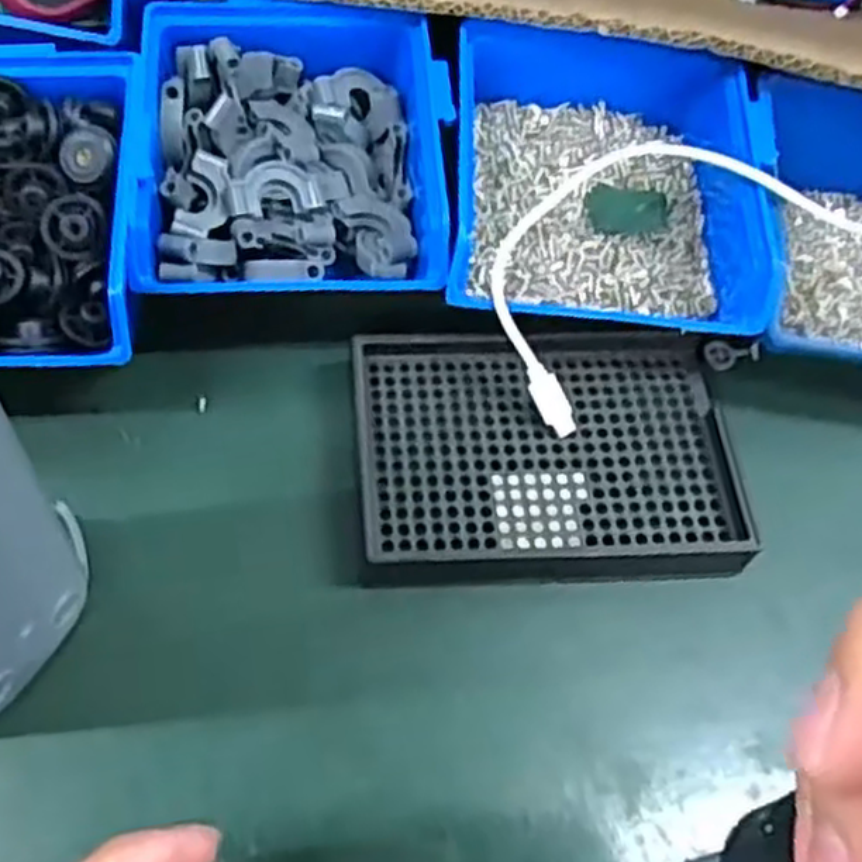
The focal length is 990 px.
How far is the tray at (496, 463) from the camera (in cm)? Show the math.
Endpoints: (357, 463), (734, 452)
True size ≈ 13.9 cm
Size in the image = √((734 − 357)² + (463 − 452)²) = 377 px
Depth = focal length × true size ÷ size in the image = 990 × 13.9 ÷ 377 = 36.5 cm
